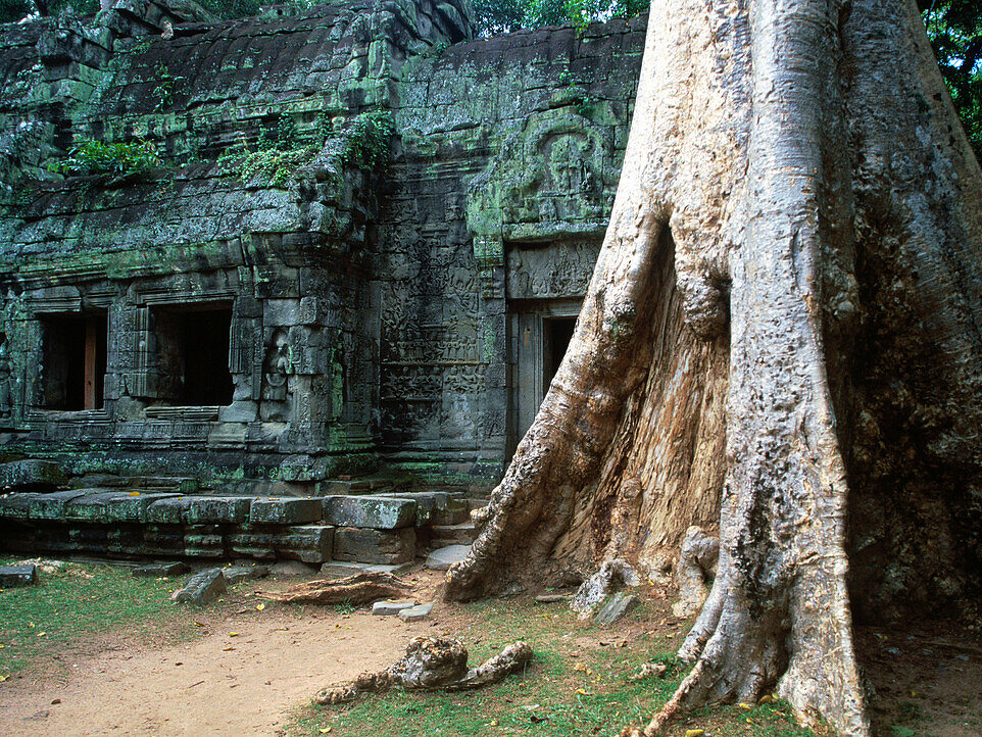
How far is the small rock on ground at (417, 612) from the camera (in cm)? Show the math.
Endpoints: (397, 615), (433, 607)
Real size ≈ 20.4 cm
Apparent size = sqrt((433 - 397)^2 + (615 - 607)^2) = 37 px
Focal length ≈ 720 px
Depth = focal length * real size / apparent size = 720 * 20.4 / 37 = 397.0 cm
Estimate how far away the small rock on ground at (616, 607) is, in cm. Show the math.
Endpoints: (597, 622), (634, 594)
Real size ≈ 21.9 cm
Apparent size = sqrt((634 - 597)^2 + (622 - 594)^2) = 46 px
Depth = focal length * real size / apparent size = 720 * 21.9 / 46 = 342.8 cm
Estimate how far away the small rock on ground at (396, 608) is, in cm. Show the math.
Endpoints: (371, 606), (415, 606)
Real size ≈ 25.7 cm
Apparent size = 415 - 371 = 44 px
Depth = focal length * real size / apparent size = 720 * 25.7 / 44 = 420.5 cm
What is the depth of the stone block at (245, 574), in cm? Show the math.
Endpoints: (223, 576), (268, 567)
Real size ≈ 32.2 cm
Apparent size = sqrt((268 - 223)^2 + (576 - 567)^2) = 46 px
Depth = focal length * real size / apparent size = 720 * 32.2 / 46 = 504.0 cm
